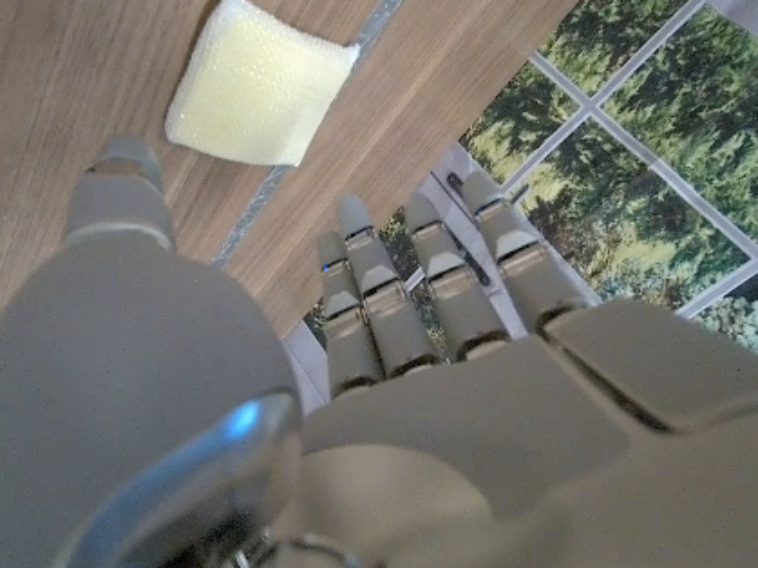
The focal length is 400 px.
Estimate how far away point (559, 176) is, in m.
0.428
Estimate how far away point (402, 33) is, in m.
0.277
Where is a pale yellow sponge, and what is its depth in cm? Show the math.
Location: (266, 73)
Opposite edges: (228, 158), (287, 26)
Size in the image = sqrt((287 - 228)^2 + (158 - 26)^2) = 145 px
True size: about 7.8 cm
Distance = focal length * true size / size in the image = 400 * 7.8 / 145 = 21.5 cm
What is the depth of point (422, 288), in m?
0.514
